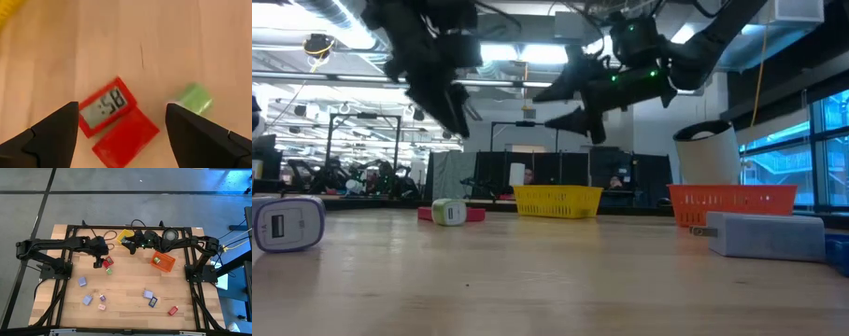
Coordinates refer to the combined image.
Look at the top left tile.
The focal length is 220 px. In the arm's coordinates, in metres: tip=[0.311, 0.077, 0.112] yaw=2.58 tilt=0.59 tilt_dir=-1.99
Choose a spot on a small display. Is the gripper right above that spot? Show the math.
Small display: at (105, 106)
Going straight down, the gripper lands at: (123, 118)
Gap right in the picture ≈ -0.018 m
Gap up in the picture ≈ 0.011 m
Picture right, in the arm's axes = (cos(yaw), sin(yaw)) = (cos(2.58), sin(2.58)) = (-0.846, 0.533)
Picture up, in the arm's axes = (-sin(yaw), cos(yaw)) = (-0.533, -0.846)
Move = gap right * picture right + gap up * picture up = -0.018 * (-0.846, 0.533) + 0.011 * (-0.533, -0.846) = (0.009, -0.019) m
Goal = tip + move = (0.311, 0.077) + (0.009, -0.019) = (0.320, 0.058) m
Length of the move = sqrt(0.009^2 + (-0.019)^2) = 0.021 m
Lined up (within 0.02 m)? 0.021 >= 0.02, so no
